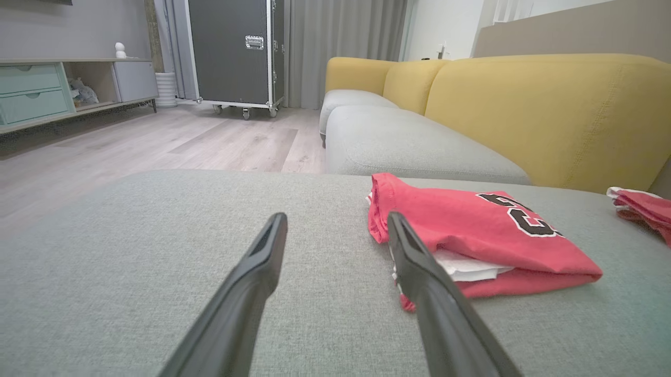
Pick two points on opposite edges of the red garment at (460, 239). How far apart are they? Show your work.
Real span ~ 22.3 cm
Opposite edges: (368, 225), (593, 261)
Apparent span = sqrt((593 - 368)**2 + (261 - 225)**2) = 228 px
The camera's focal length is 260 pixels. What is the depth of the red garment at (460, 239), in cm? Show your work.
Distance = focal length * real span / apparent span = 260 * 22.3 / 228 = 25.4 cm
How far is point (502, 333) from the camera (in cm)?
19.7
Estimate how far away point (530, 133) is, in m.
0.780
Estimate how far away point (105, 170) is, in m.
1.259
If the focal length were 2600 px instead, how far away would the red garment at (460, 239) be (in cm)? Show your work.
Distance = focal length * real span / apparent span = 2600 * 22.3 / 228 = 254.3 cm
